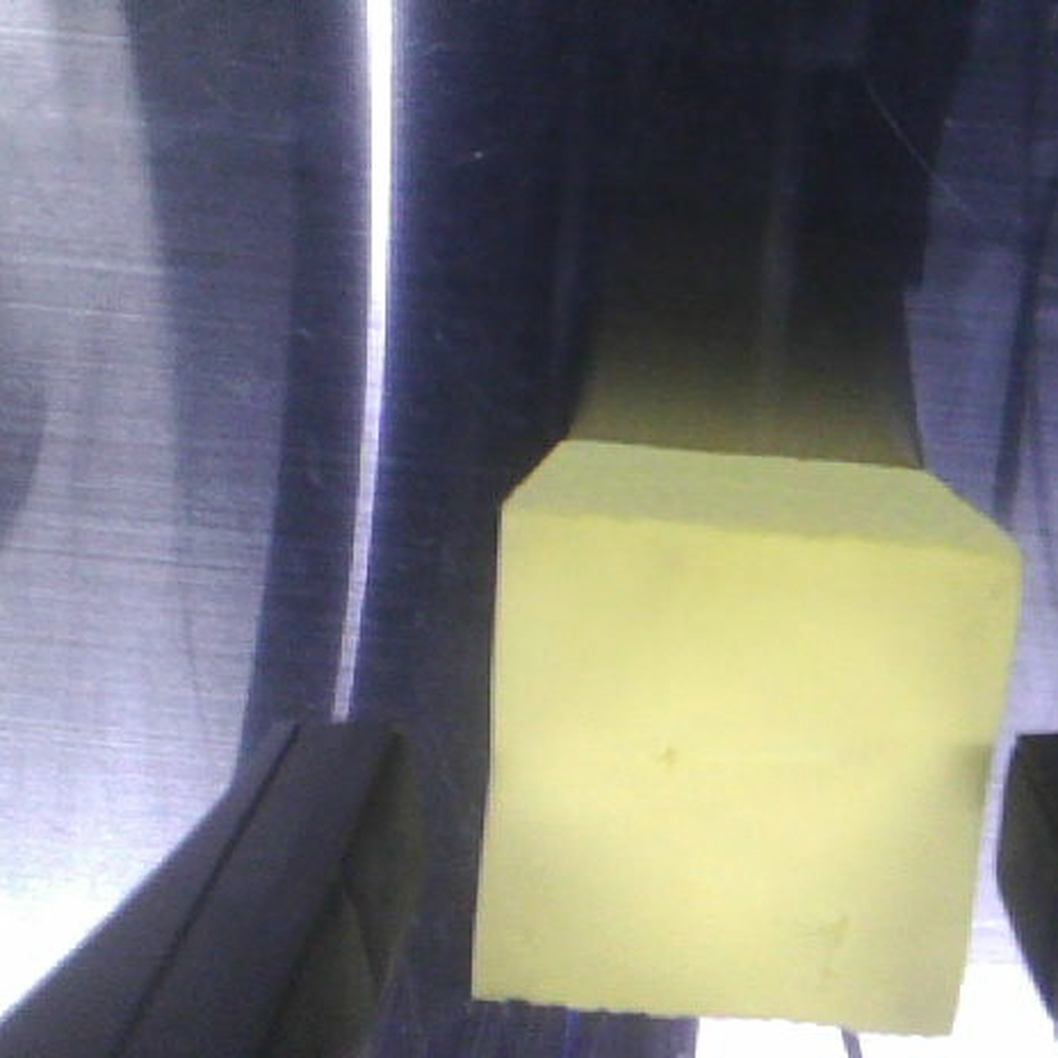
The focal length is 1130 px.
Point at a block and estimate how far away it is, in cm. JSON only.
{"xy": [758, 648], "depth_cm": 12.4}
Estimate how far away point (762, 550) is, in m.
0.123
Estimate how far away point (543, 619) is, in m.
0.125
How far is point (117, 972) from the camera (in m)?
0.075
